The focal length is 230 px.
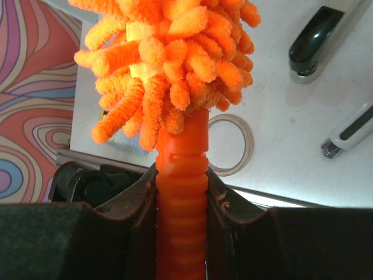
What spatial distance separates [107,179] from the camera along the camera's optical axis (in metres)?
0.381

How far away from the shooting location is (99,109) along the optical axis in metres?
0.548

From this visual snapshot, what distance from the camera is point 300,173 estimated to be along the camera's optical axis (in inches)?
11.67

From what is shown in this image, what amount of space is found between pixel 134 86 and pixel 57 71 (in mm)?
660

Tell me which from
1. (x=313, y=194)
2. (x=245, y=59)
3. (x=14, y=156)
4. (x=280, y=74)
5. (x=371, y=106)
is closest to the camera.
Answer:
(x=245, y=59)

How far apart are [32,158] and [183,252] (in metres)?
0.640

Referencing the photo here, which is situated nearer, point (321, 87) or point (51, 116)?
point (321, 87)

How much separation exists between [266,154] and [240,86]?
0.249m

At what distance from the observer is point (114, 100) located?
9.7cm

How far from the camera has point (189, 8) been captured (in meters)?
0.081

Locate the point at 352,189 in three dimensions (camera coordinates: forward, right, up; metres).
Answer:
(0.265, 0.193, -0.054)

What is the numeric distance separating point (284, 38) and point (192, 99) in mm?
291

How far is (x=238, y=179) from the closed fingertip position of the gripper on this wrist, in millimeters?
213

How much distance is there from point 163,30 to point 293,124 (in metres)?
0.266

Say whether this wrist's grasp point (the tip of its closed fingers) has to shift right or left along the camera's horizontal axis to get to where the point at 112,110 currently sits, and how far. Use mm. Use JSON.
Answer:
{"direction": "left", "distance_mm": 26}

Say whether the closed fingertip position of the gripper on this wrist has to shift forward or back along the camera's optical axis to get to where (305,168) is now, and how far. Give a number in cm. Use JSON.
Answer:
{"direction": "forward", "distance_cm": 14.4}

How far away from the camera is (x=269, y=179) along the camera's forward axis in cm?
31.9

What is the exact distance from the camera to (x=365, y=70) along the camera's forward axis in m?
0.263

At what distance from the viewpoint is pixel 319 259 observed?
0.099 ft

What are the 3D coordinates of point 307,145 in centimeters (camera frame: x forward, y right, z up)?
(29.3, 15.6, -0.3)

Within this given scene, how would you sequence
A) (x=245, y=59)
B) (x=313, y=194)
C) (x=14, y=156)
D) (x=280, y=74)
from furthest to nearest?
(x=14, y=156)
(x=280, y=74)
(x=313, y=194)
(x=245, y=59)

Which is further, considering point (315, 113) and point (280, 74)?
point (280, 74)

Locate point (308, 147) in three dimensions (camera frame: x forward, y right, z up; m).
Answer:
(0.293, 0.156, -0.007)

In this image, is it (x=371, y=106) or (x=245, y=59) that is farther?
(x=371, y=106)

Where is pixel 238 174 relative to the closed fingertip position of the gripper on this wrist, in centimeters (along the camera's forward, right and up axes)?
(19.5, 7.9, -3.1)

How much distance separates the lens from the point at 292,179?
301 mm
